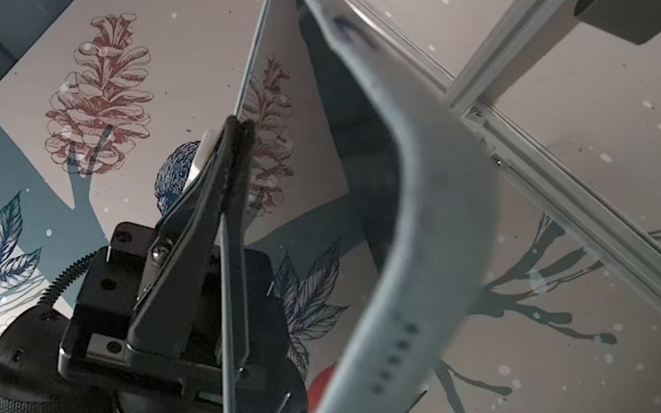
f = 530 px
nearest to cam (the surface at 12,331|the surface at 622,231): the surface at 12,331
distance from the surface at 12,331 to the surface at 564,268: 692 mm
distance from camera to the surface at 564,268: 765 mm
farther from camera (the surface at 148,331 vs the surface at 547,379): the surface at 547,379
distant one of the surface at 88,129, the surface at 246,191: the surface at 88,129
